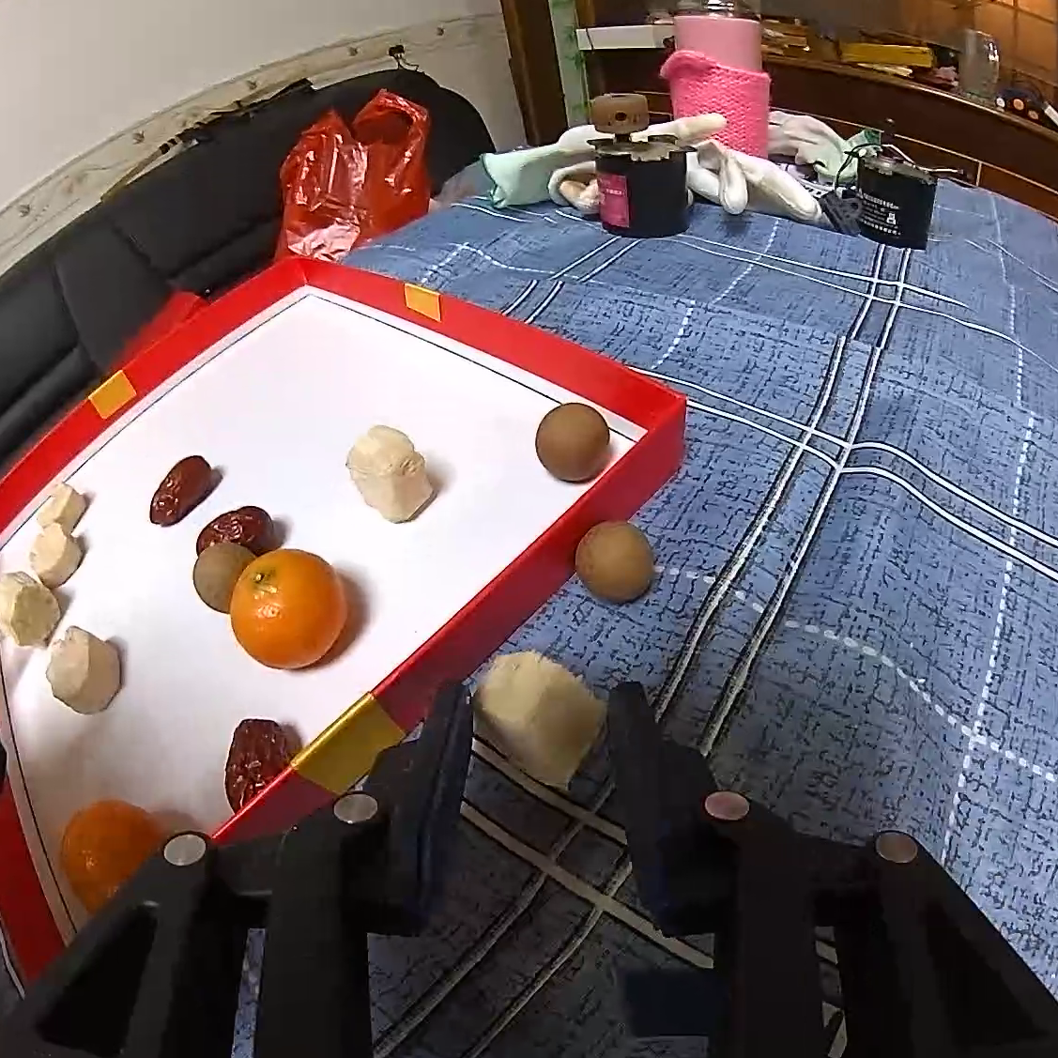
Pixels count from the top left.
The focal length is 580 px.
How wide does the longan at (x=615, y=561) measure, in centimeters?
2.1 cm
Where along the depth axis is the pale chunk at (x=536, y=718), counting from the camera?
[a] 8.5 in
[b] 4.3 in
b
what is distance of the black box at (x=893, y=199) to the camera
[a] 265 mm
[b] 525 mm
a
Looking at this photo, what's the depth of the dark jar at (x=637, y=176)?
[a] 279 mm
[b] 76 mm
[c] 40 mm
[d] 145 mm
a
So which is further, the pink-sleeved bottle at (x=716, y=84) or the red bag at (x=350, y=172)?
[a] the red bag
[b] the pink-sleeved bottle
a
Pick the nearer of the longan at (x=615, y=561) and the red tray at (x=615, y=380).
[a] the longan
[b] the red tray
a
